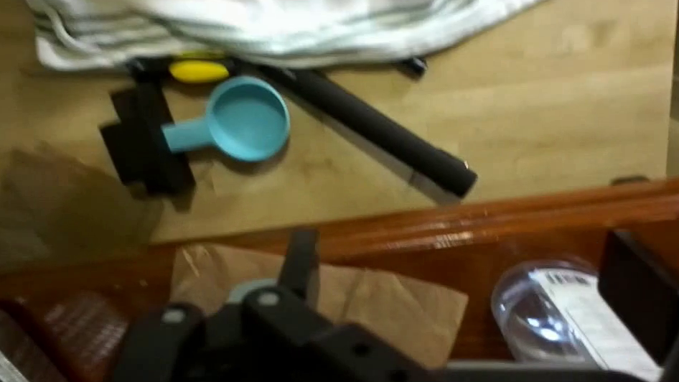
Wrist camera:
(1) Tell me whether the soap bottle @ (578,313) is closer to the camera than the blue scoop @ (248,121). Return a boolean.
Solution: true
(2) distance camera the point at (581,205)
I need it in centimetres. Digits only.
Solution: 38.6
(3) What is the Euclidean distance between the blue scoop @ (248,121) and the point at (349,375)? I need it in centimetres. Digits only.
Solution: 42.4
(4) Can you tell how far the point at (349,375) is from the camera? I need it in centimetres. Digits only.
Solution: 8.5
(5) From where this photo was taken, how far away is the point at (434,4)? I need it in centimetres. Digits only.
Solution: 45.8
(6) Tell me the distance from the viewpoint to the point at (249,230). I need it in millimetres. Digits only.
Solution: 526
